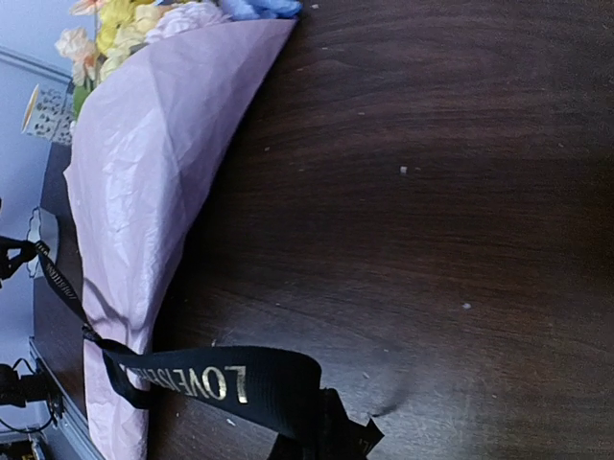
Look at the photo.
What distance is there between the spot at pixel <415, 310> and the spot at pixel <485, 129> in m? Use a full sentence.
A straight line from the spot at pixel <415, 310> to the spot at pixel <485, 129> would be 0.111 m long.

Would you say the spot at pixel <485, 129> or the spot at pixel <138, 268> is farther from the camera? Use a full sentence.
Between the spot at pixel <485, 129> and the spot at pixel <138, 268>, the one lying at greater depth is the spot at pixel <138, 268>.

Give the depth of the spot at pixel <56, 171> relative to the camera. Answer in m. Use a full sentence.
In this image, the depth of the spot at pixel <56, 171> is roughly 0.555 m.

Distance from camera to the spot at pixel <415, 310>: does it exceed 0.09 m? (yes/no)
Yes.

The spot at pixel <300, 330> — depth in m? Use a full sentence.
The spot at pixel <300, 330> appears at a camera distance of 0.208 m.

